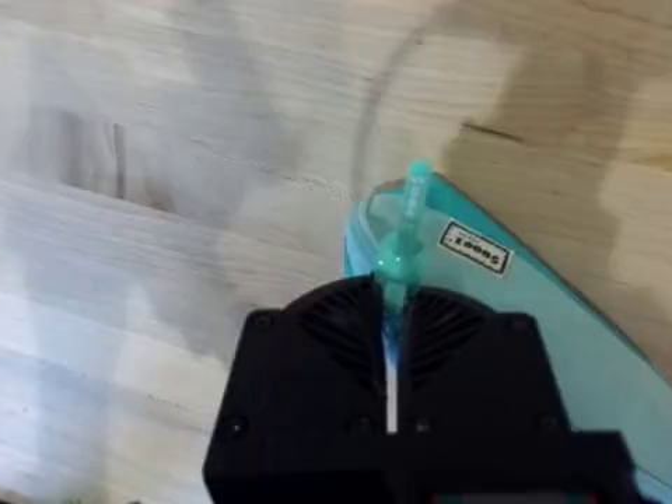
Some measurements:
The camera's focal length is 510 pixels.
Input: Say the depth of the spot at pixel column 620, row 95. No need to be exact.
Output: Approx. 23 centimetres.
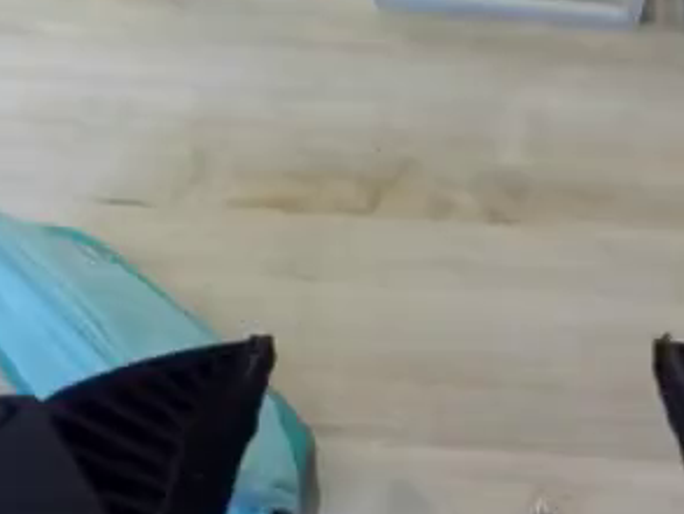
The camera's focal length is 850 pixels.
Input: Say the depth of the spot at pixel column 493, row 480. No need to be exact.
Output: Approx. 42 centimetres.
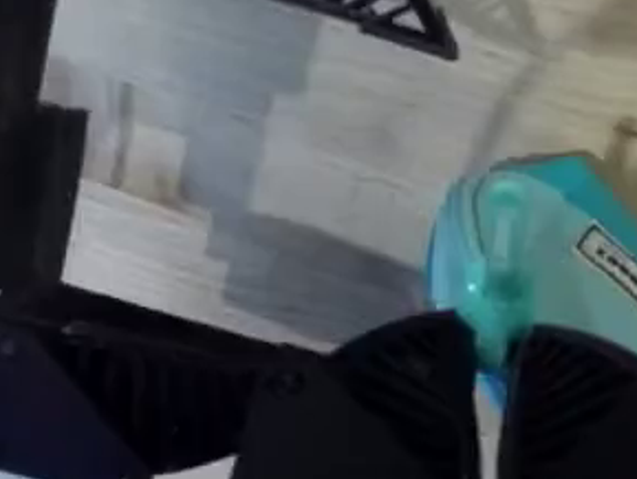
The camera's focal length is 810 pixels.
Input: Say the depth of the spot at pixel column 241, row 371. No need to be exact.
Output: Approx. 22 centimetres.
